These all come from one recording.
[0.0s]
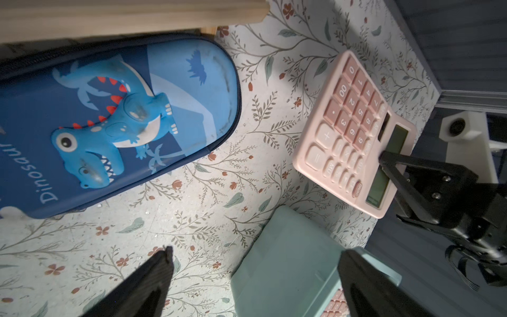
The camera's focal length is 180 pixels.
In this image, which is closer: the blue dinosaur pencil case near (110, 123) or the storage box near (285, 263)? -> The blue dinosaur pencil case.
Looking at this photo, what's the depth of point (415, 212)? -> 19.4 cm, roughly.
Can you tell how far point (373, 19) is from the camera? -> Roughly 29.0 cm from the viewpoint.
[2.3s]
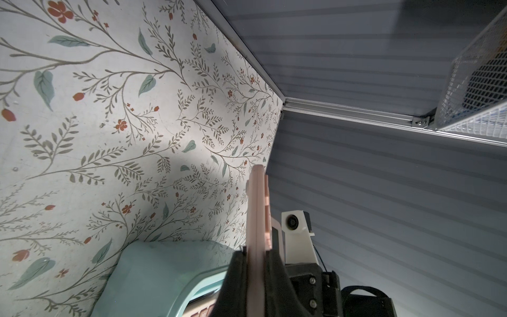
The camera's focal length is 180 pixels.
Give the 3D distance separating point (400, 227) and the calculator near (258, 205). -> Somewhere around 66.0 cm.
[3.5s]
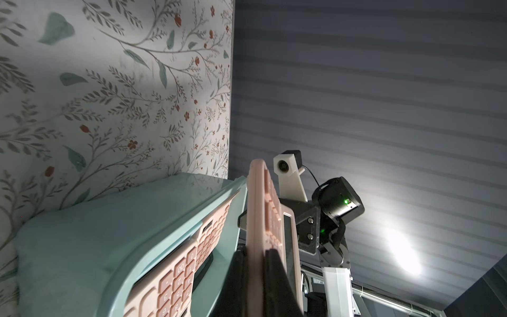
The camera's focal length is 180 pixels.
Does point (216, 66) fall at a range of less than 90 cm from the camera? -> yes
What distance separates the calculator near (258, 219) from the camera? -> Estimated at 10.0 cm.
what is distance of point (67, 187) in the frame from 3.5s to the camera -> About 19.4 cm.
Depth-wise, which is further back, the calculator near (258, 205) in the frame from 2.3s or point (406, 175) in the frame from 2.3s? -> That's point (406, 175) in the frame from 2.3s.
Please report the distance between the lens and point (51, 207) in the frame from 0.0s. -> It's roughly 13.7 cm from the lens.
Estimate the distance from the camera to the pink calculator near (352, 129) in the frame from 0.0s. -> Approximately 16.5 cm.
